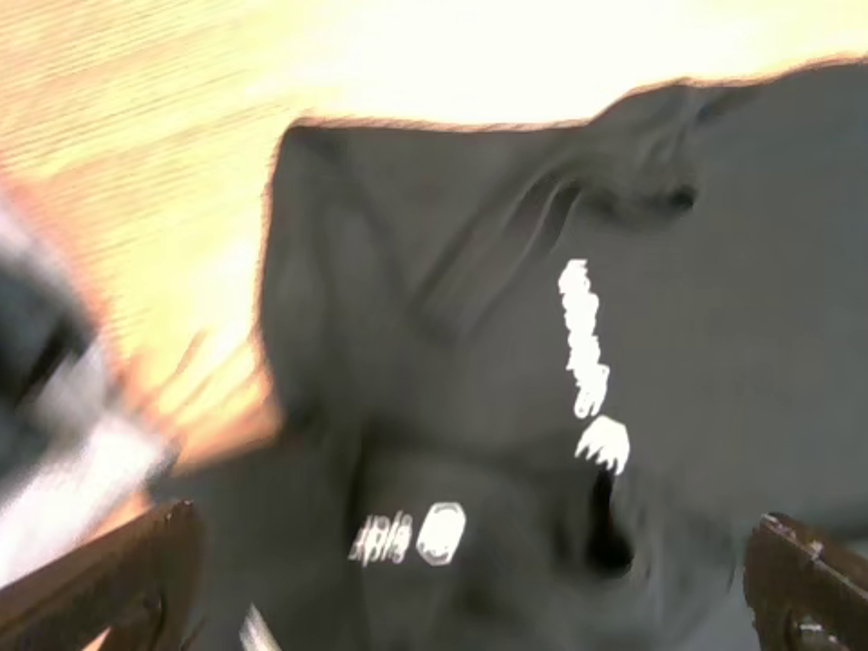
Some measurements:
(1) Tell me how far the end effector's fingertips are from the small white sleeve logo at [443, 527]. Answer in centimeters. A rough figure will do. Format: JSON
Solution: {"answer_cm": 18}
